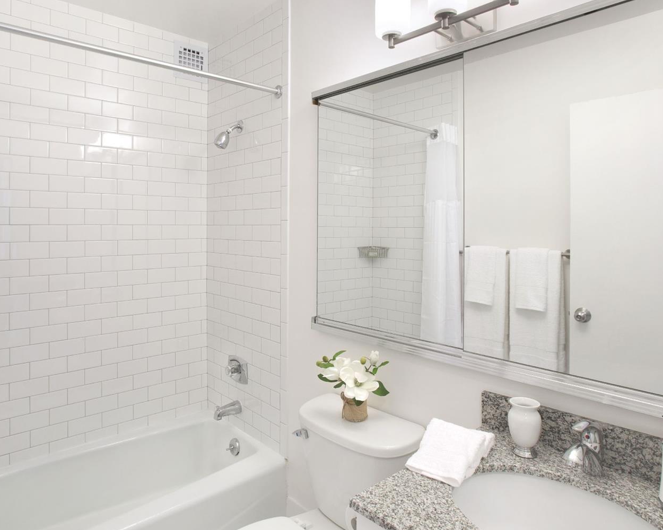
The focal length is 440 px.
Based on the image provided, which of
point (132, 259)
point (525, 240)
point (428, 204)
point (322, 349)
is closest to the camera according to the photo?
point (525, 240)

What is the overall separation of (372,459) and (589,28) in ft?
4.57

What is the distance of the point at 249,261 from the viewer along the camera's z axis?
7.59 feet

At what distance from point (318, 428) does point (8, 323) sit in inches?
60.9

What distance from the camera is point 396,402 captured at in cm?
167

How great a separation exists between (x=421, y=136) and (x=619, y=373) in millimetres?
918

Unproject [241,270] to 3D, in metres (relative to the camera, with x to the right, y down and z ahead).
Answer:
(-0.49, 0.02, 2.37)

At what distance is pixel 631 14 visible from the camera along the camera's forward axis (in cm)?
107

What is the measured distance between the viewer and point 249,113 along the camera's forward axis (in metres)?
2.29

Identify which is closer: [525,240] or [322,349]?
[525,240]

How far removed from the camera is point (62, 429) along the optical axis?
7.20 ft

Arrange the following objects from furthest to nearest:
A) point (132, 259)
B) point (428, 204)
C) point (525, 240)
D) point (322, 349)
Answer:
1. point (132, 259)
2. point (322, 349)
3. point (428, 204)
4. point (525, 240)

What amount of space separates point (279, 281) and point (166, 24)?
5.19 feet

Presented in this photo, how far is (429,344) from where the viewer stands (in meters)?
1.53

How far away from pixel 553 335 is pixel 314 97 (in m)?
1.34

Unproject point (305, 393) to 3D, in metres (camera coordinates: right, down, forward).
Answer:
(-0.12, 0.58, 2.03)

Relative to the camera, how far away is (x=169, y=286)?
8.24ft

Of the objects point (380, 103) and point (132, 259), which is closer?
point (380, 103)

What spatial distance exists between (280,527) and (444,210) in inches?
47.7

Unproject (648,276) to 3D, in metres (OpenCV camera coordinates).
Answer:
(0.76, 0.03, 1.09)

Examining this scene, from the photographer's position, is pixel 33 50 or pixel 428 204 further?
pixel 33 50

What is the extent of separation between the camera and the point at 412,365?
63.5 inches

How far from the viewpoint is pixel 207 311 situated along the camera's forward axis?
266cm
